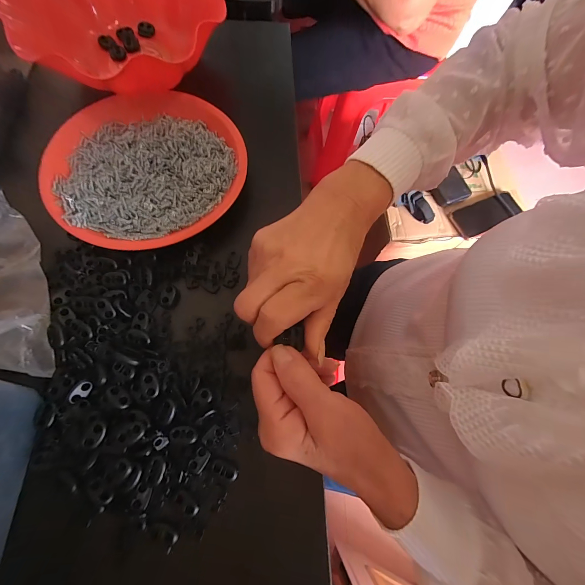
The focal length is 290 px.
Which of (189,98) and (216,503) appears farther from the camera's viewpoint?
(189,98)

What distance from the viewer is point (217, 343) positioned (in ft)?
0.85

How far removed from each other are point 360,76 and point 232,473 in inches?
36.37

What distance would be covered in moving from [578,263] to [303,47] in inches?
32.00

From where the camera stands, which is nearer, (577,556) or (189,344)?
(577,556)

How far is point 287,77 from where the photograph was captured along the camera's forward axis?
0.42 meters

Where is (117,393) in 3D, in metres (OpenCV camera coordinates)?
(-0.139, 0.080, 0.230)

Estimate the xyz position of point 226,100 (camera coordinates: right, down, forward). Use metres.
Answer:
(-0.095, -0.277, 0.417)

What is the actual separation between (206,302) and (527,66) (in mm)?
321

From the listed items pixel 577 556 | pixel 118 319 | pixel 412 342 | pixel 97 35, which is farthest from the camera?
pixel 97 35

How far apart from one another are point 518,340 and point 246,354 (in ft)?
0.66

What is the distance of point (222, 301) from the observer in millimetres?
275

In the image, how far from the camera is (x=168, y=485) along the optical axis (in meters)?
0.22

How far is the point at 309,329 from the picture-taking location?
0.21 meters

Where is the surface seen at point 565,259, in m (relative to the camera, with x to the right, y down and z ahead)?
(0.153, -0.019, 0.162)

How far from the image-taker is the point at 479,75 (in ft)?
0.78

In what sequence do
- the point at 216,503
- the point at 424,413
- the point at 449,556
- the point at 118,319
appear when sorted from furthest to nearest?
the point at 424,413 → the point at 118,319 → the point at 216,503 → the point at 449,556

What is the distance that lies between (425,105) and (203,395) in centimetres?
30.0

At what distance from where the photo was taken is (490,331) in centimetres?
20.5

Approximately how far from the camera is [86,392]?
0.23 metres

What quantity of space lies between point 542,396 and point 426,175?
0.19 metres

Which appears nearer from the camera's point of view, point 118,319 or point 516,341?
point 516,341

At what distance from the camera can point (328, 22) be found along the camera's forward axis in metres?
0.66
